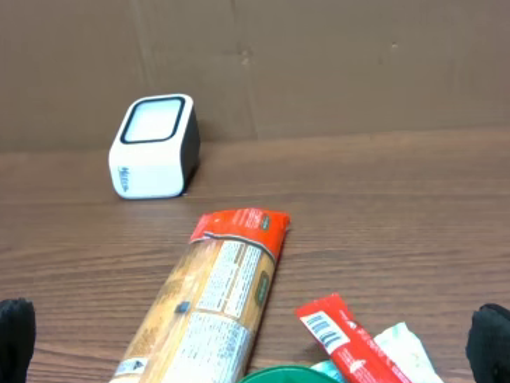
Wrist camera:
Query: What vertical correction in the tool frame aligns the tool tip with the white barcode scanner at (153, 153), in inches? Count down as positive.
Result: 5.5
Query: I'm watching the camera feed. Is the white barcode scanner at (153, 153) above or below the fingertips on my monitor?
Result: Above
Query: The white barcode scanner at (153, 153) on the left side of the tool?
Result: Yes
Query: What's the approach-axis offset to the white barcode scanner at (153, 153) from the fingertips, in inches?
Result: 15.8
